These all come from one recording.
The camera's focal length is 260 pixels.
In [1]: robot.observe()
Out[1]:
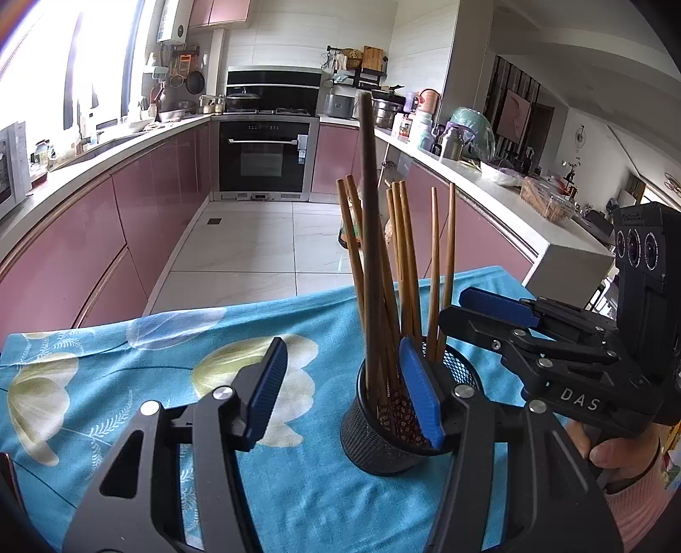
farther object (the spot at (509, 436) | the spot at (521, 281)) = The spot at (521, 281).
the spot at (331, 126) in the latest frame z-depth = 190 centimeters.
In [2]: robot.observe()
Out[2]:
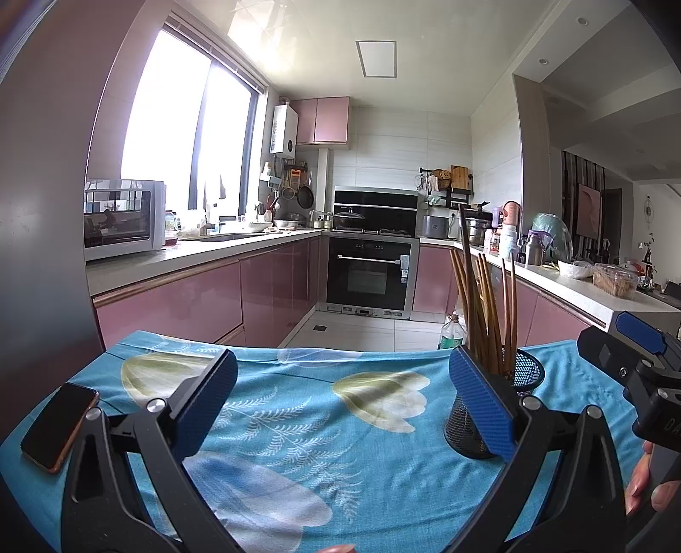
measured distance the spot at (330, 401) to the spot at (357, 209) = 258 centimeters.
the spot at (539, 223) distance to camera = 131 centimeters.
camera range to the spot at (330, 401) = 29 centimeters.
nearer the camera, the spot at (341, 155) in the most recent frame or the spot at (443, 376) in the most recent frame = The spot at (443, 376) in the most recent frame.
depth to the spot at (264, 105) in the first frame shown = 196 centimeters.
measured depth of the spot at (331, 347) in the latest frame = 189 centimeters.
